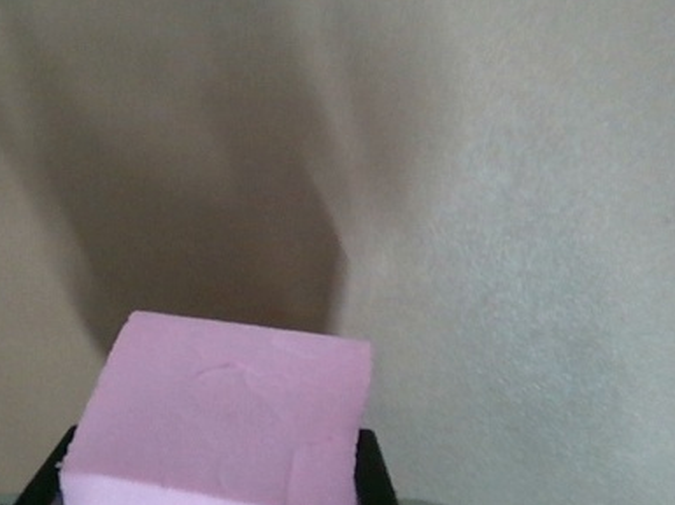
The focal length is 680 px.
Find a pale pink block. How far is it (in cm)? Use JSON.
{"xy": [244, 412], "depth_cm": 13.6}
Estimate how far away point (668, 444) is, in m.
0.20
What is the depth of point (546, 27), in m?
0.16
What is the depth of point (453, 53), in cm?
16.9
